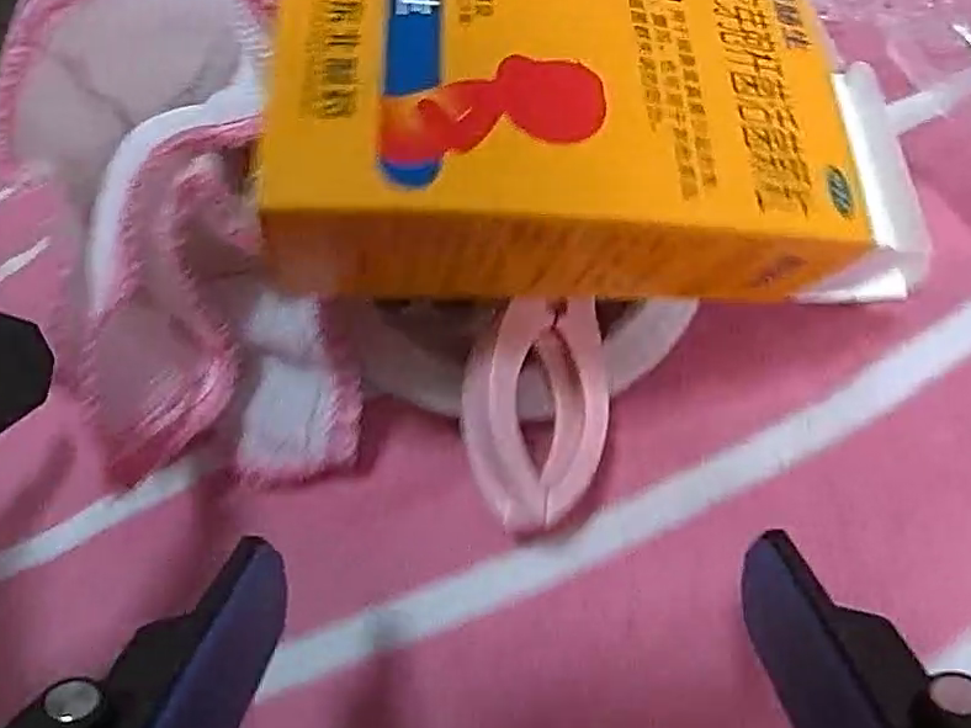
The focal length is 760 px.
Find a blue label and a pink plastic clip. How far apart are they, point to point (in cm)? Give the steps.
Blue label: pixel (412, 68), depth ~ 11.8 cm
Pink plastic clip: pixel (528, 497), depth ~ 15.6 cm
Gap across the image ~ 7.9 cm
Depth gap = 15.6 - 11.8 = 3.8 cm
Total distance = sqrt(gap across the image**2 + depth gap**2) = sqrt(7.9**2 + 3.8**2) = 8.8 cm
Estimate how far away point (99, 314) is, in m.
0.153
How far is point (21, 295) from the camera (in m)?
0.265
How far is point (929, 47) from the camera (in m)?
0.202
